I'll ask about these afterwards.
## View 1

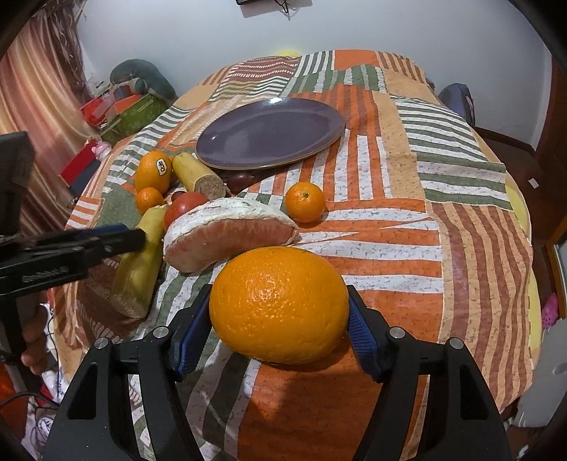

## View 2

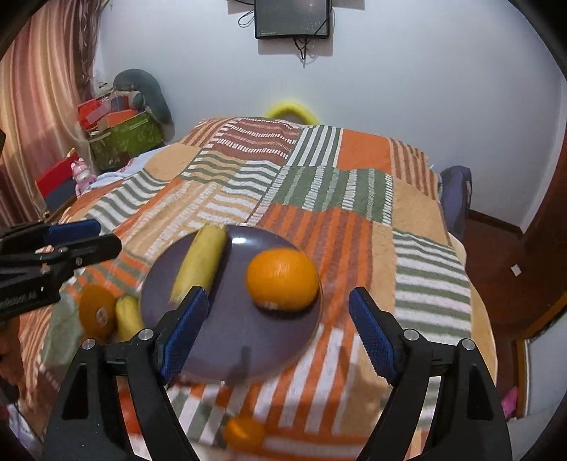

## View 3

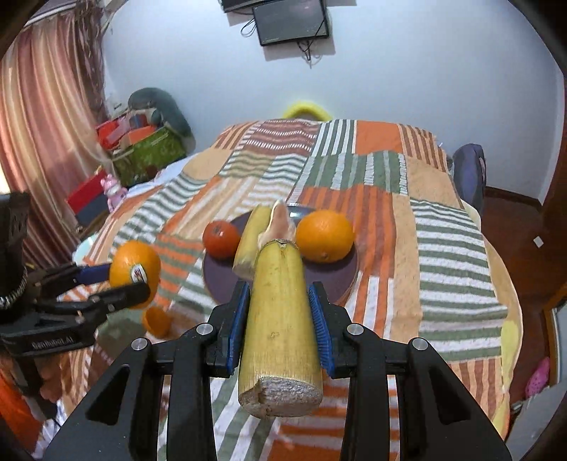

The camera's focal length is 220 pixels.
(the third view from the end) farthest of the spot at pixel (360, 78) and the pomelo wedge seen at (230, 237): spot at pixel (360, 78)
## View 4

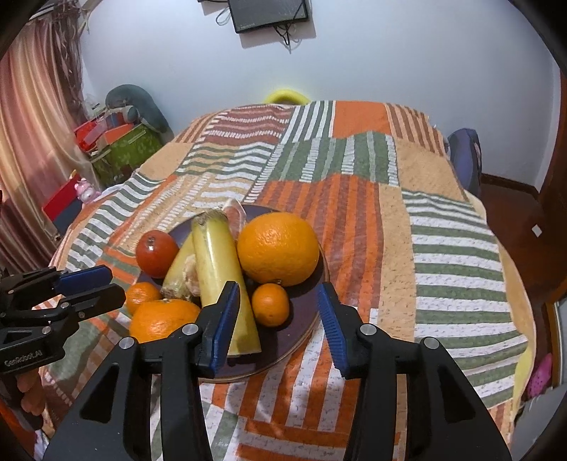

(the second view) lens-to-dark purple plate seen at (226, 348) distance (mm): 185
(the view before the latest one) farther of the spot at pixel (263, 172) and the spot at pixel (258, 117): spot at pixel (258, 117)
